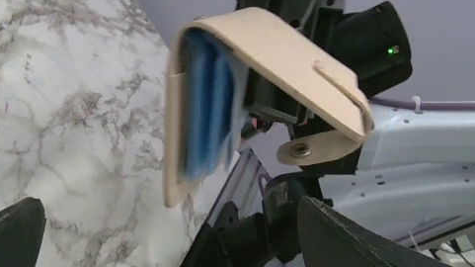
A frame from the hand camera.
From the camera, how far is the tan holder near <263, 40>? 17.7 cm
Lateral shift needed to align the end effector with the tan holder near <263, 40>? Right by 3.8 cm
